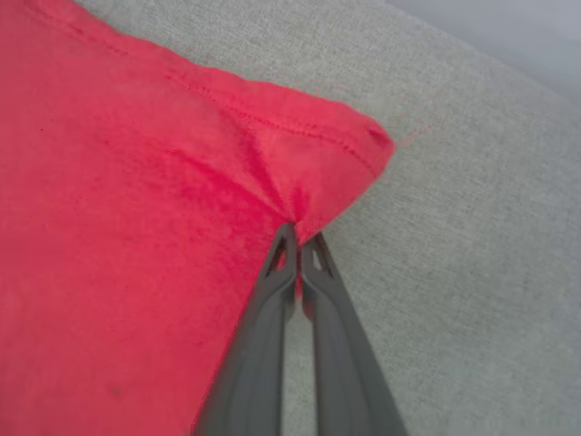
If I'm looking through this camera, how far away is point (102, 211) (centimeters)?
In camera coordinates, point (102, 211) has a depth of 15.6 cm.
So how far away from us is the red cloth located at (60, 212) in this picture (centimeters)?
Measured from the camera, the red cloth located at (60, 212) is 16.1 cm away.
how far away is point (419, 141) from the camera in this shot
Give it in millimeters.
From the lens, point (419, 141) is about 172 mm away.
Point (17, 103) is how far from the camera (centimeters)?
Along the camera's viewing axis, point (17, 103) is 16.4 cm out.
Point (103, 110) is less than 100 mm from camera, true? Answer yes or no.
No.
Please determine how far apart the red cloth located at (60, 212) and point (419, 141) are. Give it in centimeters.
The red cloth located at (60, 212) and point (419, 141) sit about 20.6 cm from each other.
